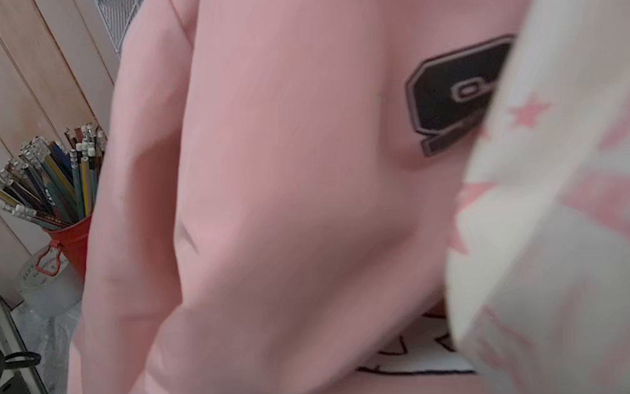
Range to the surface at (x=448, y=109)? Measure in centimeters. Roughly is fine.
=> 12 cm
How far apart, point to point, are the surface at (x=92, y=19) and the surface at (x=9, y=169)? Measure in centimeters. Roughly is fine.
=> 29 cm
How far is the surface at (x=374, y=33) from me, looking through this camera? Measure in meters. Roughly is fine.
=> 0.11 m
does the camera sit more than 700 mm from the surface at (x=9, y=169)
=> no
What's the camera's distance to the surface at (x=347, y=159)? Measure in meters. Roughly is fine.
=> 0.11 m
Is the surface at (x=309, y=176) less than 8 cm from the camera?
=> no
